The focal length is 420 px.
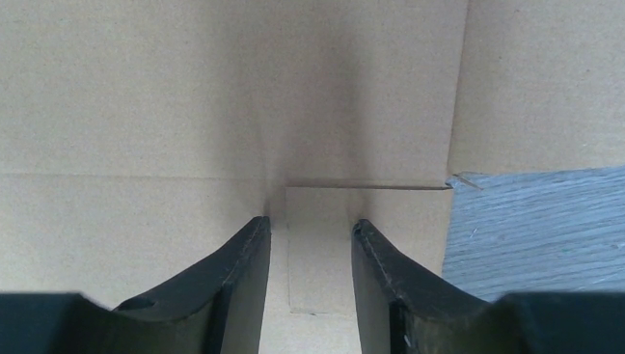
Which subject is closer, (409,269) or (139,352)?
(139,352)

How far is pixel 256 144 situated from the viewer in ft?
0.469

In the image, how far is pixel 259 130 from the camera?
5.55 inches

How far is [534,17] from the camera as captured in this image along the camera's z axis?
0.121m

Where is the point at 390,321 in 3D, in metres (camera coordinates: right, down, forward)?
(0.013, 0.024, 0.070)

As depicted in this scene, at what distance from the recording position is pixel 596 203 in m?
0.143

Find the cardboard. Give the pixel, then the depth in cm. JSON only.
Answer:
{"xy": [153, 67], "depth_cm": 13.4}

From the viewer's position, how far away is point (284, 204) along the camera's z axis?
0.151 m

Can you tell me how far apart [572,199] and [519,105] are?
0.041 meters

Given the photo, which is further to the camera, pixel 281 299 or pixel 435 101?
pixel 281 299

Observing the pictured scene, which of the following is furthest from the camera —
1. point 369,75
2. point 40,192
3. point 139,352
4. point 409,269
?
point 40,192

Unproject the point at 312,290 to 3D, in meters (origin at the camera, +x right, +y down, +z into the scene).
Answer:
(0.000, 0.045, 0.165)

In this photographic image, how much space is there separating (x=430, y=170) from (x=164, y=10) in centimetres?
9.9

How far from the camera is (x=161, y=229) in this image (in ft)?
0.522

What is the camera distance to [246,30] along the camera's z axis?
12.8cm

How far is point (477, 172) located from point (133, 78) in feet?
0.390

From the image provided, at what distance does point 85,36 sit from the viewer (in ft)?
0.432

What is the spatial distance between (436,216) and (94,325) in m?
0.128
